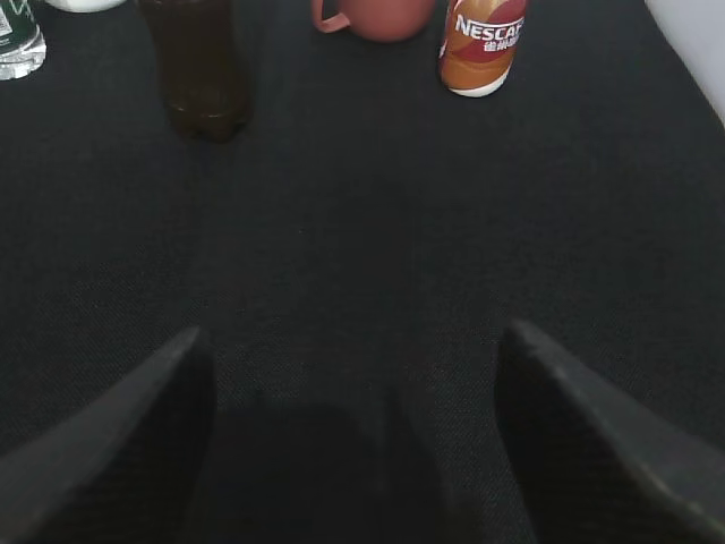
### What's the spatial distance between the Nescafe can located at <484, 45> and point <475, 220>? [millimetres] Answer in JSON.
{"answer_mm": 116}

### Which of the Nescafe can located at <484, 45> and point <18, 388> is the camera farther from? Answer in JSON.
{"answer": "Nescafe can located at <484, 45>"}

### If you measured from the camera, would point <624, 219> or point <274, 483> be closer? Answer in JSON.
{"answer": "point <274, 483>"}

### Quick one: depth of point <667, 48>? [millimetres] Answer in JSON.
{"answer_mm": 428}

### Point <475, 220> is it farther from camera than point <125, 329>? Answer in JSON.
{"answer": true}

